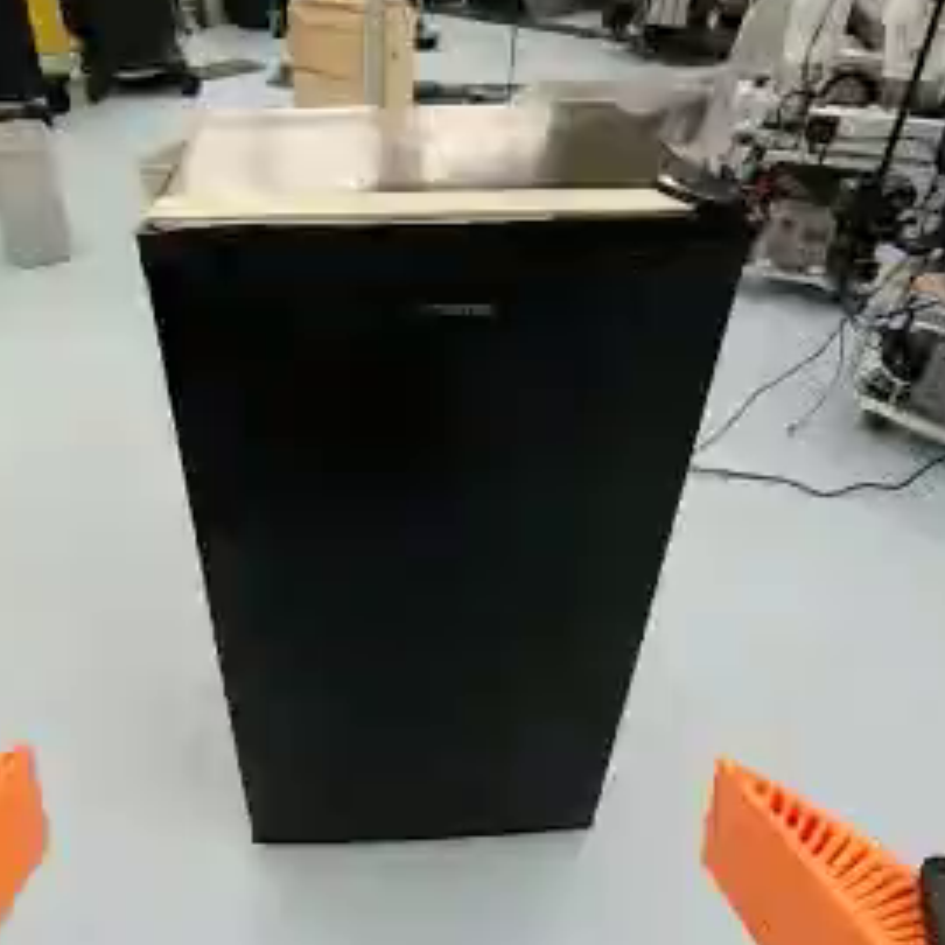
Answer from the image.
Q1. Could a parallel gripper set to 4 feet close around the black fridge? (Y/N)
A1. Y.

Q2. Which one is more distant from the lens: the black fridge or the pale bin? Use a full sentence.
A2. Comparing how far the black fridge and the pale bin are from the camera, the farther is the pale bin.

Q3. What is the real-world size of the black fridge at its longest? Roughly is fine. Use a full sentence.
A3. Judging from the image, the black fridge is about 3 feet long.

